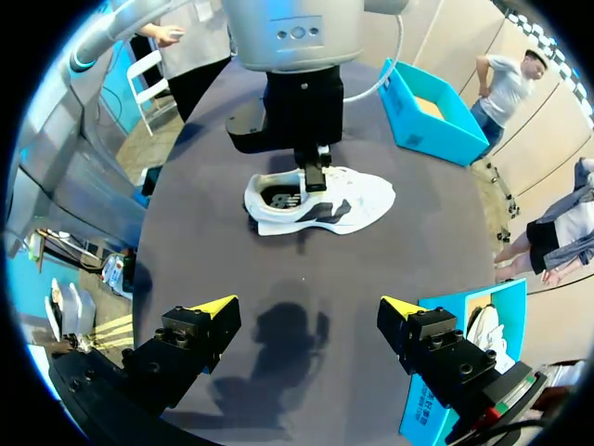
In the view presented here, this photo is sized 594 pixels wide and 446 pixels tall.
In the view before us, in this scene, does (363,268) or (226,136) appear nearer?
(363,268)

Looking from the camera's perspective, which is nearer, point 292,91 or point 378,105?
point 292,91

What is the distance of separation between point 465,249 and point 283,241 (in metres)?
0.47

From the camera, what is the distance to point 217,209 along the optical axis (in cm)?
37.9

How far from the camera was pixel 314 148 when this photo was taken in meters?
0.18

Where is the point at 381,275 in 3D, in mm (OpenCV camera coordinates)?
(143, 94, 365)

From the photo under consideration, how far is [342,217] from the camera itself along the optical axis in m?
0.35

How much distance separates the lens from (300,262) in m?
0.36

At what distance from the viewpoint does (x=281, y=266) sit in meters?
0.35

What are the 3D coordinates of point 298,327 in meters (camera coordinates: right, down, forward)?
(-0.021, 0.179, 0.322)

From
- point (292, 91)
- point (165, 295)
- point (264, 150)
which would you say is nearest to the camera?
point (292, 91)

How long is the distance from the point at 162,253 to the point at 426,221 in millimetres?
612

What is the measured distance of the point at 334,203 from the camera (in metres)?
0.32

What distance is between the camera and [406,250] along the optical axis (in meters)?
0.39

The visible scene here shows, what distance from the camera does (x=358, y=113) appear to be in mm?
513

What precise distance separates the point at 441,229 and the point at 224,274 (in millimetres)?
505

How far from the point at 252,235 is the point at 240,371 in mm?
272

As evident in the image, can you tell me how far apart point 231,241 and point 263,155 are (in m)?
0.21

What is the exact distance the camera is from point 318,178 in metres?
0.18

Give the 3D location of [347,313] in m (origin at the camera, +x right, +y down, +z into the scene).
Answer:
(0.070, 0.159, 0.337)

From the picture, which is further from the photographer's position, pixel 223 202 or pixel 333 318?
pixel 223 202

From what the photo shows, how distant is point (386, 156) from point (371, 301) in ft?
1.18

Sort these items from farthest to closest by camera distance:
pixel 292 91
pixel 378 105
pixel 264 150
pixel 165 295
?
pixel 378 105
pixel 165 295
pixel 264 150
pixel 292 91
